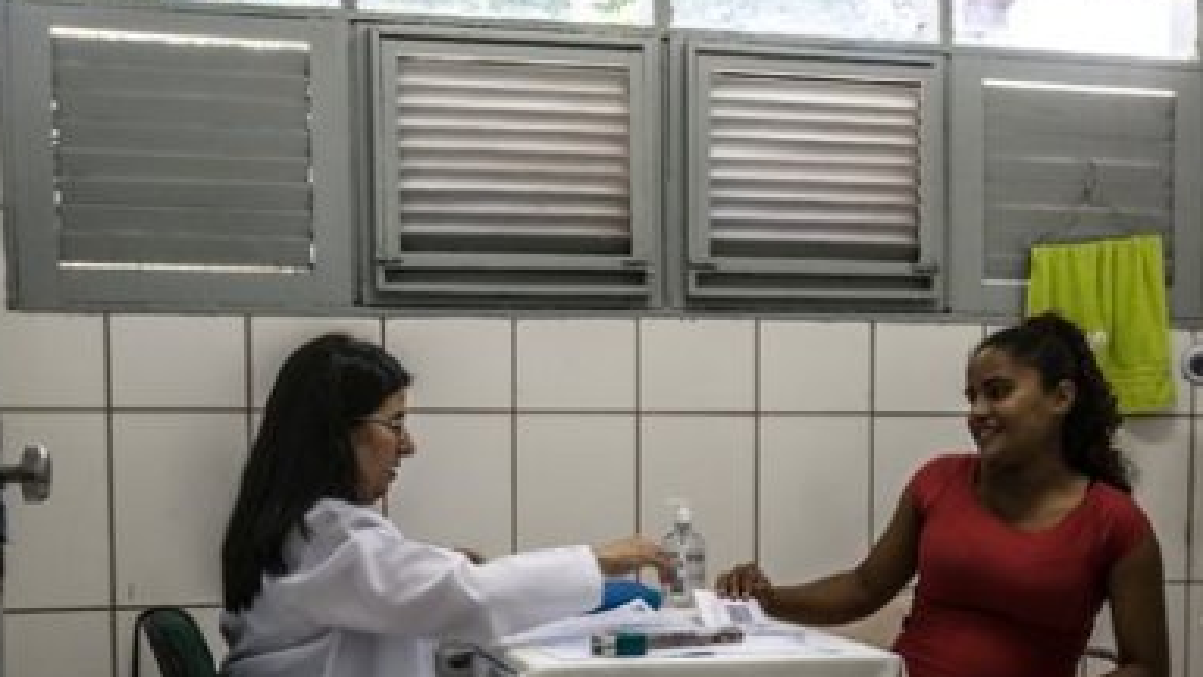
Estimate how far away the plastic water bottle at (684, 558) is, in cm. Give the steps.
Opposite edges: (682, 501), (691, 603)
Physical span ≈ 15.9 cm
Span in the image = √((691 − 682)² + (603 − 501)²) = 102 px
Focal length ≈ 1760 px
Depth = focal length × physical span / span in the image = 1760 × 15.9 / 102 = 274.4 cm
